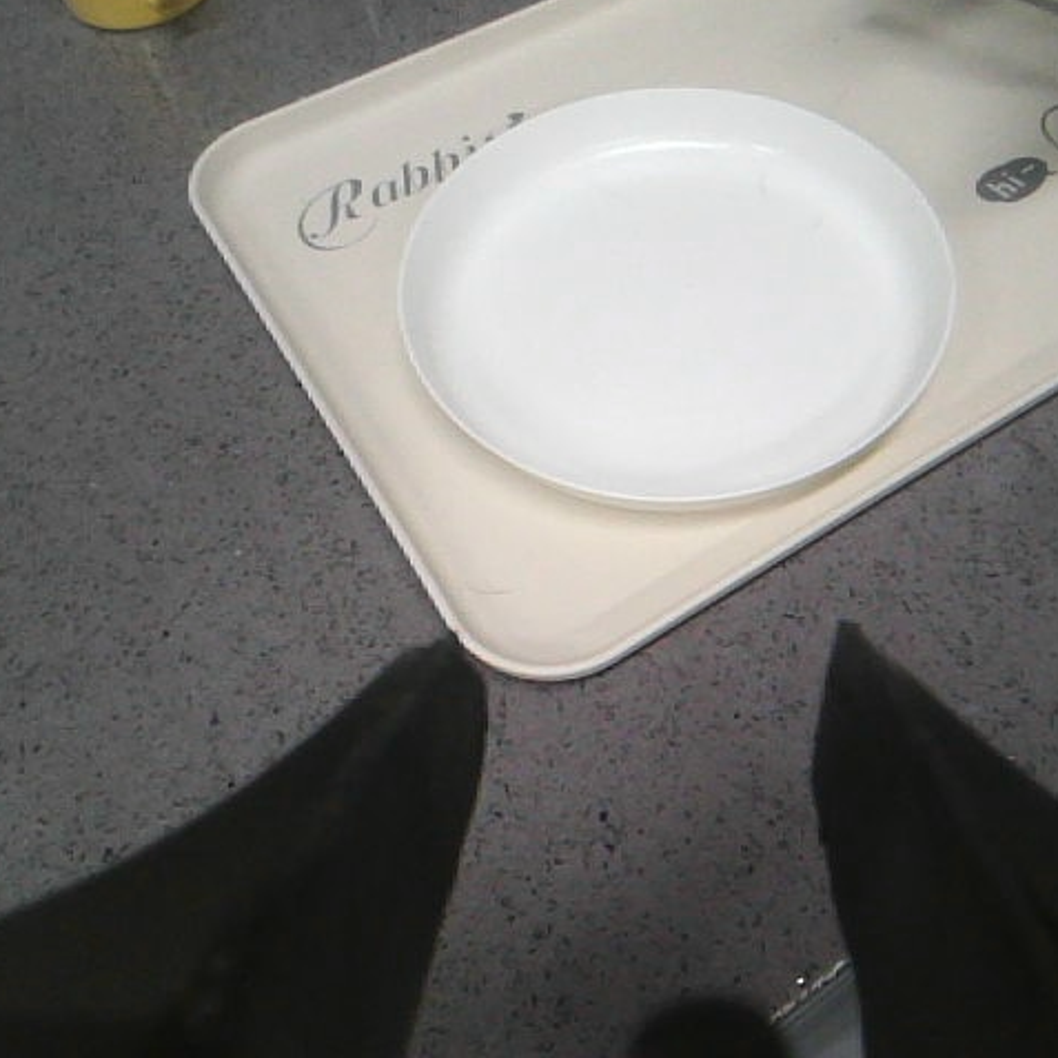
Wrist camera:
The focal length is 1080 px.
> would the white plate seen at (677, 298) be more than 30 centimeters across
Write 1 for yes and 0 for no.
0
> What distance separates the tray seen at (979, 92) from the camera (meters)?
The depth is 0.428 meters.
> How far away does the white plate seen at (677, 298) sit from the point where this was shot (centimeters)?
Somewhere near 37.5 centimeters.
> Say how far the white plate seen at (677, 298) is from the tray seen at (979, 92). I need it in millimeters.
Somewhere around 157 millimeters.
